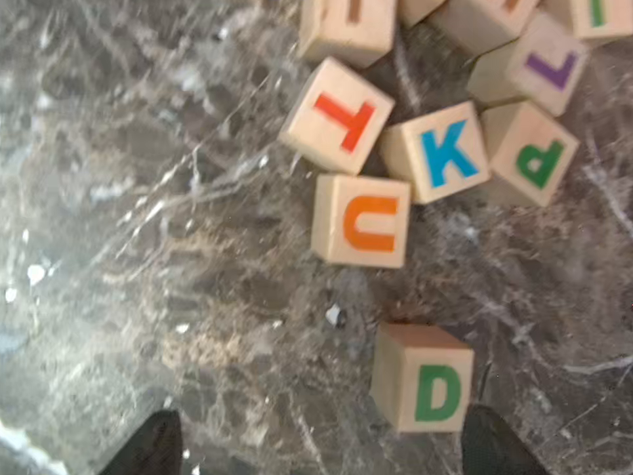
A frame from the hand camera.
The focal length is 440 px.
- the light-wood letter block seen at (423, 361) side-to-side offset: 39 millimetres right
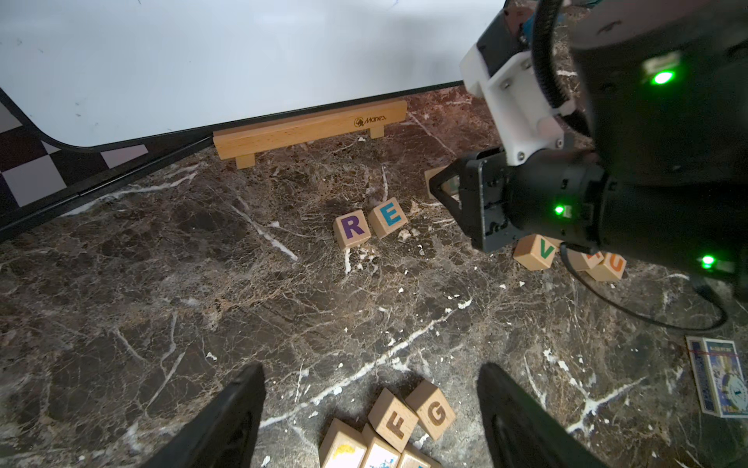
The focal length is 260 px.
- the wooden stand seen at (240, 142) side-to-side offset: 111 millimetres left
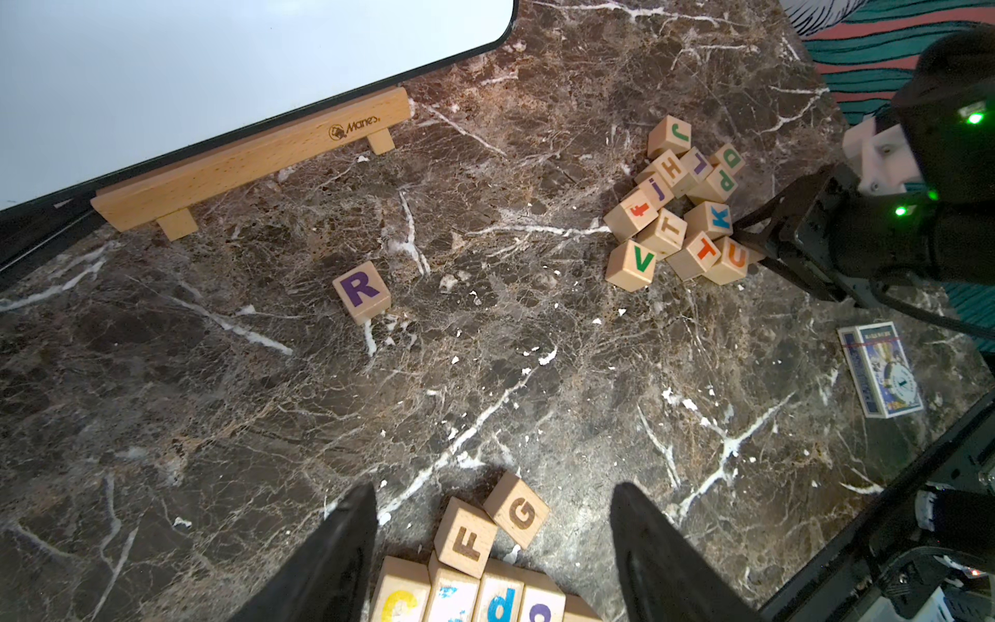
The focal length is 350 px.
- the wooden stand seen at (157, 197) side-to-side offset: 189 millimetres left
